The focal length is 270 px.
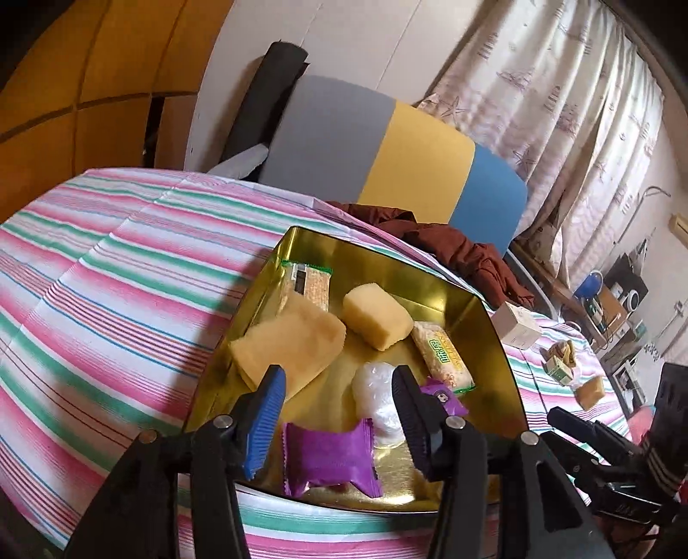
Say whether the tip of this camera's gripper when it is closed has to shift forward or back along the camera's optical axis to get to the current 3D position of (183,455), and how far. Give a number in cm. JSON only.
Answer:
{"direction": "back", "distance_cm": 7.0}

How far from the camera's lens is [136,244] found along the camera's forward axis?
25.6 centimetres

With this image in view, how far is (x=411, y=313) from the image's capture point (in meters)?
0.344

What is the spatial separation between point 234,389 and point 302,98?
0.985 metres

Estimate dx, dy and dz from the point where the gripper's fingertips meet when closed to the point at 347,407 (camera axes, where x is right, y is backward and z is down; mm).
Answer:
(8, -81, 56)

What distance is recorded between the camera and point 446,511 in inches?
1.70

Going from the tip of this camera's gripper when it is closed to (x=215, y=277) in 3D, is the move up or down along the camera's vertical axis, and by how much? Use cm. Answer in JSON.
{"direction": "up", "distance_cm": 6.0}

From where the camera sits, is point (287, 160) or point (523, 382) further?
point (287, 160)

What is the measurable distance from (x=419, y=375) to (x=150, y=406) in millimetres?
256

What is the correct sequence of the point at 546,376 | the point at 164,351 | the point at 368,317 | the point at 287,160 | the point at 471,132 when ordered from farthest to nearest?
the point at 471,132 > the point at 287,160 > the point at 546,376 > the point at 368,317 > the point at 164,351

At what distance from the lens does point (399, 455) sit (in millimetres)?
190

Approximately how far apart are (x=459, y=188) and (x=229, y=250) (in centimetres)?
95.6

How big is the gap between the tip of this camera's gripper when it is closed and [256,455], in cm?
6.8

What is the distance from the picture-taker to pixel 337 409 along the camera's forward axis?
0.681 ft

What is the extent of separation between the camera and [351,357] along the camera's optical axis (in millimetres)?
255

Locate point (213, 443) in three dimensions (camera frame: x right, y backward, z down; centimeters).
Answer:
(-3.6, -6.3, 4.2)

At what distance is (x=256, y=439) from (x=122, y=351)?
0.597ft

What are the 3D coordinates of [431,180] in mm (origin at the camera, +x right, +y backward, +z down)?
(360, -901, -463)

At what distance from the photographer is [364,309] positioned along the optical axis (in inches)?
10.26

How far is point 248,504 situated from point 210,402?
0.247 feet

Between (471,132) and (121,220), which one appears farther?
(471,132)

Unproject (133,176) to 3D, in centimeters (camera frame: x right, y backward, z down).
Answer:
(-41.6, -37.1, -25.2)

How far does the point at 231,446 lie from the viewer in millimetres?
67

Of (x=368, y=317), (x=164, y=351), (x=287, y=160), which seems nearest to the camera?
(x=164, y=351)

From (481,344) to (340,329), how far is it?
0.709 feet

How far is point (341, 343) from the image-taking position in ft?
0.621

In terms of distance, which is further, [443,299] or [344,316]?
[443,299]
